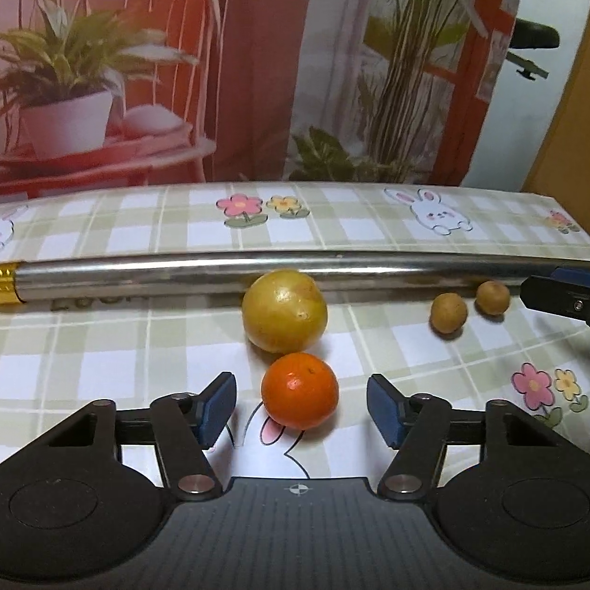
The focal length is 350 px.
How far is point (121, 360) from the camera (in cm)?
18.5
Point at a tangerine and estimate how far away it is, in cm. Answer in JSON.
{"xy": [300, 385], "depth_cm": 14.6}
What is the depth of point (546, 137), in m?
0.46
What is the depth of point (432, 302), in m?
0.23
